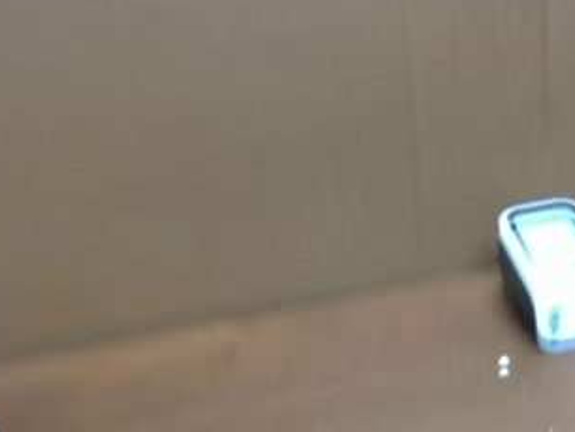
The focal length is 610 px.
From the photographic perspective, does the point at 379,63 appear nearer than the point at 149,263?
Yes

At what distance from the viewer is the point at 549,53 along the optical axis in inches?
24.34

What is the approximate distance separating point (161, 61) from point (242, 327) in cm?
29.0

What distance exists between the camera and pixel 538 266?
1.811ft

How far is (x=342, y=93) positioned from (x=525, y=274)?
0.824 ft

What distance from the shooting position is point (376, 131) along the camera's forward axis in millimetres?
639

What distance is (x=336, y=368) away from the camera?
0.576 meters

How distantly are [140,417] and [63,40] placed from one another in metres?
0.362

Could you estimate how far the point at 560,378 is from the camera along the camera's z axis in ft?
1.669

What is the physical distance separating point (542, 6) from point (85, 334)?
604 millimetres

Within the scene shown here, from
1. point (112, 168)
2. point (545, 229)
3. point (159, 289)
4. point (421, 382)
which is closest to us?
point (421, 382)

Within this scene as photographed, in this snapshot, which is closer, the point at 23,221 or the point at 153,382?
the point at 153,382

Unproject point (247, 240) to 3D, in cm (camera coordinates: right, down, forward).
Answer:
(-4.3, 2.7, 67.6)

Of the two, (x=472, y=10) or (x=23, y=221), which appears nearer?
(x=472, y=10)

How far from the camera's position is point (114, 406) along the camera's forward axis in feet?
1.926

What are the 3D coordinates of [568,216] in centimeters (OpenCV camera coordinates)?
(27.7, 0.0, 59.2)

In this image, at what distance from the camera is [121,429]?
1.816 ft

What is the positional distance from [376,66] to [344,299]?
0.835 feet

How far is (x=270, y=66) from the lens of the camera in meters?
0.611

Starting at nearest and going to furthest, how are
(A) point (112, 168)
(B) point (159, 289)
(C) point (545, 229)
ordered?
(C) point (545, 229)
(A) point (112, 168)
(B) point (159, 289)

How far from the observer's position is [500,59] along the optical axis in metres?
0.618

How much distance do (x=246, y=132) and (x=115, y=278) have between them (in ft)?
0.720

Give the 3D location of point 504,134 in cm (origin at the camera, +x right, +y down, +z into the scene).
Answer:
(23.2, -8.7, 64.7)
